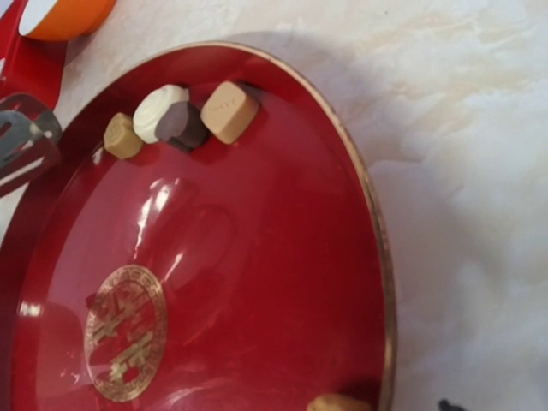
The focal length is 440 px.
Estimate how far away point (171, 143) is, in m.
0.216
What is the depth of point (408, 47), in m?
0.168
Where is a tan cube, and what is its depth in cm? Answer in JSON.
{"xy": [229, 111], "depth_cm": 20.1}
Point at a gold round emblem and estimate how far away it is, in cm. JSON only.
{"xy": [126, 324], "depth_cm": 21.2}
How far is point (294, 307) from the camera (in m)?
0.157
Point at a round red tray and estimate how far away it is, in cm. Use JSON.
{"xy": [216, 277], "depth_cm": 18.6}
